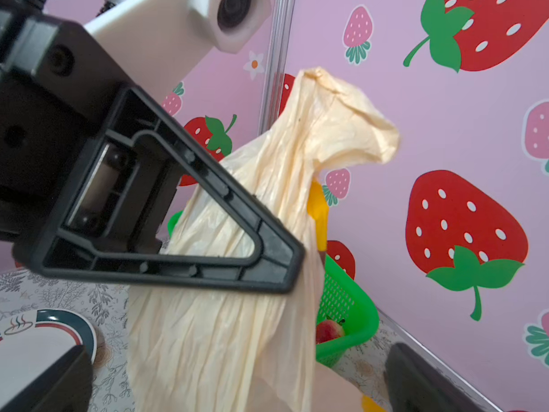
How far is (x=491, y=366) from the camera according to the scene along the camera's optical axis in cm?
51.8

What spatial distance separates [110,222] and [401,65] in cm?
58.7

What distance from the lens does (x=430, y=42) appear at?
514 mm

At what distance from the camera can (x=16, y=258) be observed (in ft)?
0.288

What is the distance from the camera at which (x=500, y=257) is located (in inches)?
19.32

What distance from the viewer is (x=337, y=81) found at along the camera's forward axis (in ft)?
0.368

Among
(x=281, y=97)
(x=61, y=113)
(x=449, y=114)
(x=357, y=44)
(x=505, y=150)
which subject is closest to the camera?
(x=61, y=113)

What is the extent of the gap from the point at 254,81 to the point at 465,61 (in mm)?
451

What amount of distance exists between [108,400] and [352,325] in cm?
35.7

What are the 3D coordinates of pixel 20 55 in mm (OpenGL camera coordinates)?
(-70, 39, -73)

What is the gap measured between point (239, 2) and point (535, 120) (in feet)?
1.544

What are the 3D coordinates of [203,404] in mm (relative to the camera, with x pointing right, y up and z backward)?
(-24, -60, -100)

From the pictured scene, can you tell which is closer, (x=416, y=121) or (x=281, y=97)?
(x=416, y=121)

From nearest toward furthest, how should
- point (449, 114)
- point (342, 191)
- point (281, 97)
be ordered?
point (449, 114) < point (342, 191) < point (281, 97)

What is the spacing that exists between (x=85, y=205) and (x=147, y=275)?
3.0cm

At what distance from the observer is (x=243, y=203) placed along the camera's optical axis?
0.096 metres

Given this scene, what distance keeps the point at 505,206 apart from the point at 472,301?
0.152m

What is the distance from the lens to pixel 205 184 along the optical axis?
0.096 metres

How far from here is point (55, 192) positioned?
9.3cm

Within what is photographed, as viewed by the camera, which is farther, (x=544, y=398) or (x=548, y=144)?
(x=544, y=398)

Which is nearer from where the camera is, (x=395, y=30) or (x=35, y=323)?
(x=35, y=323)

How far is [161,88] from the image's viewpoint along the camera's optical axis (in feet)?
0.435

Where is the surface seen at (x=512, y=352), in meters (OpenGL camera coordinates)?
(0.344, -0.199, -0.496)
